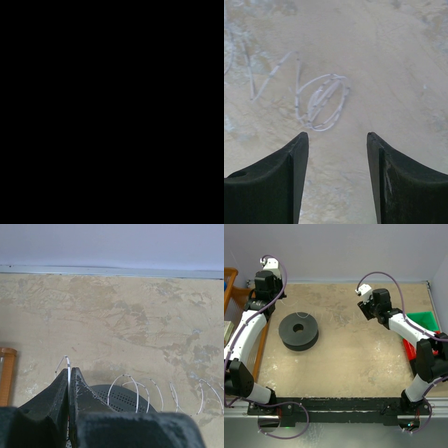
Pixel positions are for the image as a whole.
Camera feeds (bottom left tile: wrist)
Camera distance of the point at x=141, y=370? Roughly is fine.
43 centimetres

what is distance of the point at x=157, y=373 to the camera
Roughly is fine.
43 centimetres

Compare the point at x=170, y=301 with the point at x=3, y=306: which one is closer to the camera?
the point at x=3, y=306

how far between the point at x=130, y=302 and the point at x=157, y=373
Roughly is fine.
17 centimetres

